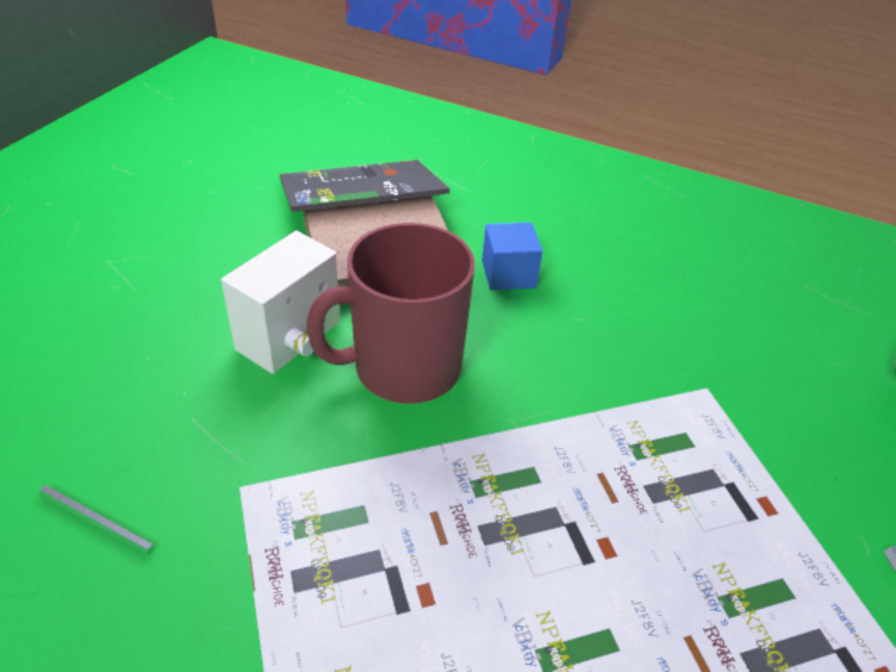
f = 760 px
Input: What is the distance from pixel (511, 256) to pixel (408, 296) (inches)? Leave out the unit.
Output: 3.3
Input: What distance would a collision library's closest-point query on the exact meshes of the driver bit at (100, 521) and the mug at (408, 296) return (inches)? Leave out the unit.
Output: 5.4
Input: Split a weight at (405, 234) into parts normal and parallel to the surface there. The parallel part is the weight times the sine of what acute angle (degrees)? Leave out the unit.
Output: 89
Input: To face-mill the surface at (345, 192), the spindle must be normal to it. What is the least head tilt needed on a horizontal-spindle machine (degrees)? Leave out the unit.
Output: 72
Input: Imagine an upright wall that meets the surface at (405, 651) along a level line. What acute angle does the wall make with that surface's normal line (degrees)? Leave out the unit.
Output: 0
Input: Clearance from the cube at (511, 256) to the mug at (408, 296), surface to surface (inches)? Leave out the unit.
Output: 2.3
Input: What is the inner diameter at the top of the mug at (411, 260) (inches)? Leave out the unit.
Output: 2.7
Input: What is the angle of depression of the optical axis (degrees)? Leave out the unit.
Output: 44
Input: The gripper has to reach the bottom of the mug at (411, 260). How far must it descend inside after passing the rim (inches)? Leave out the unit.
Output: 3.2
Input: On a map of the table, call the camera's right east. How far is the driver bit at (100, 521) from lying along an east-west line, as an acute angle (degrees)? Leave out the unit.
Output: 27
